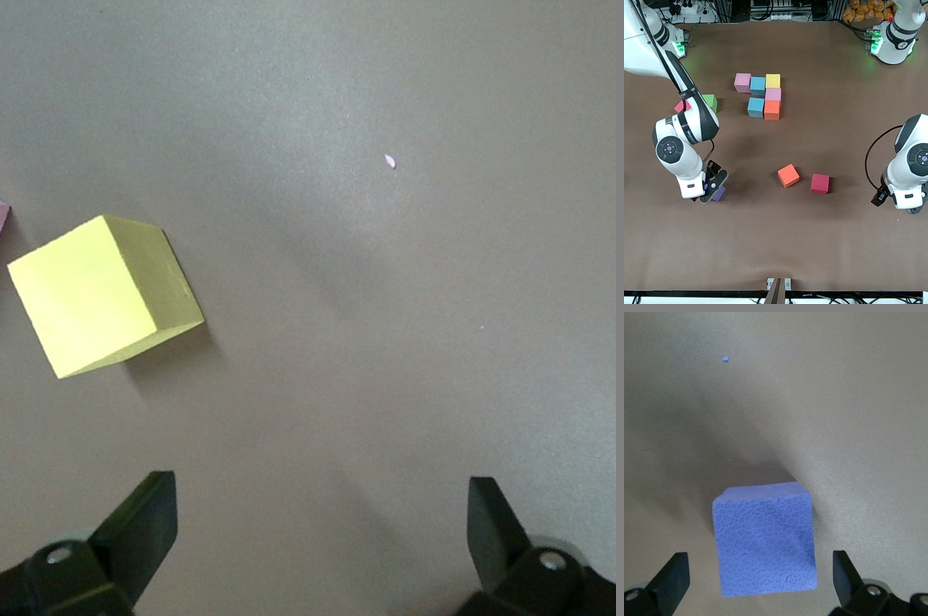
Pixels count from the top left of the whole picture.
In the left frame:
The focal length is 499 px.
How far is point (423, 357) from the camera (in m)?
0.287
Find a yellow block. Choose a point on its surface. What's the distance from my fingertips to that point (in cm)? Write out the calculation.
Where the fingertips would meet: at (323, 501), depth: about 16.4 cm
Yellow block: at (100, 292), depth: about 24.3 cm
Forward = object depth - fingertip depth = 24.3 - 16.4 = 7.9 cm
Right of the fingertips: about -11.4 cm
Down from the fingertips: about -7.2 cm
Total distance = sqrt(forward^2 + right^2 + down^2) = sqrt(7.9^2 + (-11.4)^2 + (-7.2)^2) = 15.6 cm
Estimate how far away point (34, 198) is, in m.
0.304
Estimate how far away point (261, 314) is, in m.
0.295
